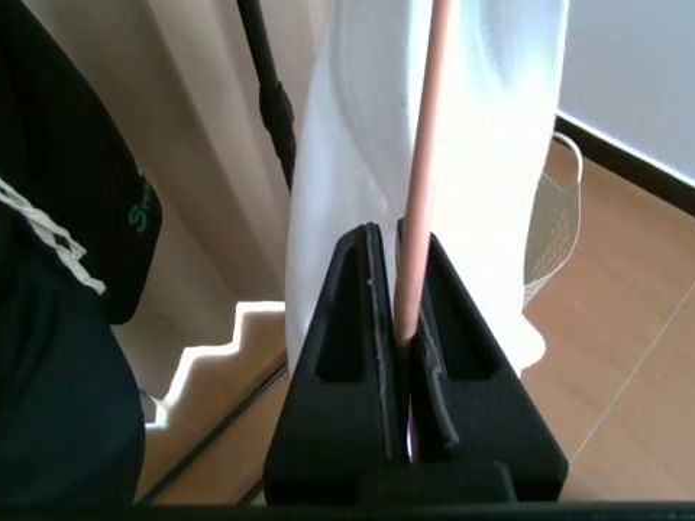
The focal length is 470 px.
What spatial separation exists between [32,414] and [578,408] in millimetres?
1060

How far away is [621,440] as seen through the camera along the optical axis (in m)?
1.012

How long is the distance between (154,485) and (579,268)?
3.943ft

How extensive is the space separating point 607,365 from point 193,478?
1008 mm

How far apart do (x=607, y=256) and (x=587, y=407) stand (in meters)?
0.440

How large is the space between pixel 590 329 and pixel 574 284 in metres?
0.133

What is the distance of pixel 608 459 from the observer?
996 mm

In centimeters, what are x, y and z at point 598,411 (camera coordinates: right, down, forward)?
(57.0, 34.4, 105.3)

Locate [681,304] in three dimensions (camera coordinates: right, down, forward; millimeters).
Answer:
(844, 112, 1170)

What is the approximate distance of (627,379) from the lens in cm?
108.3

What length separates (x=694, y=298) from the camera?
1173 mm

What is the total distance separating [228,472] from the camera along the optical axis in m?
1.073

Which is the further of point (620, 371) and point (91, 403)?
point (620, 371)

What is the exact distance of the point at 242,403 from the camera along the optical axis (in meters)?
1.155

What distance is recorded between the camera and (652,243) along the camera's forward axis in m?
1.278

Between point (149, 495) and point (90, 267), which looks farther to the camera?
point (149, 495)

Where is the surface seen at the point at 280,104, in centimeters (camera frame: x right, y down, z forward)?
(-6.9, -16.0, 48.1)

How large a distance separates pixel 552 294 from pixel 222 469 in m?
0.932

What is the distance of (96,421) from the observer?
0.452 meters

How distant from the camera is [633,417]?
1.035 metres

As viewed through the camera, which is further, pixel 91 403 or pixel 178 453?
pixel 178 453
